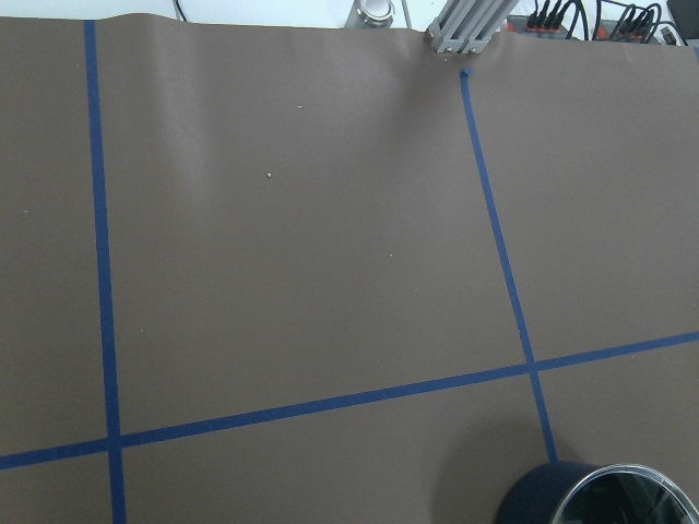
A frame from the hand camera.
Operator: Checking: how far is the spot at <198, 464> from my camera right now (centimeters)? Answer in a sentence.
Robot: The spot at <198, 464> has a depth from the camera of 42.5 centimetres.
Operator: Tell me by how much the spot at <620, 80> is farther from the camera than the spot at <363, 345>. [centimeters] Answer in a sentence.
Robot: Along the optical axis, the spot at <620, 80> lies beyond the spot at <363, 345> by 17.9 centimetres.
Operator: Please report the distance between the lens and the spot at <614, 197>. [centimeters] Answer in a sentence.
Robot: Along the camera's viewing axis, the spot at <614, 197> is 61.6 centimetres out.
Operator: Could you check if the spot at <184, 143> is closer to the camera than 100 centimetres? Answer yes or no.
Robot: yes
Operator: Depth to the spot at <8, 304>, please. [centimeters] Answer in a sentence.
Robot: From where the picture was taken, the spot at <8, 304> is about 41.7 centimetres away.
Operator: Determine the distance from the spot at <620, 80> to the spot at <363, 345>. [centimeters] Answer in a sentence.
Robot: A straight line from the spot at <620, 80> to the spot at <363, 345> would be 50.4 centimetres long.
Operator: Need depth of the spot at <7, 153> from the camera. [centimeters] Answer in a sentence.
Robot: From the viewpoint of this photo, the spot at <7, 153> is 44.5 centimetres away.
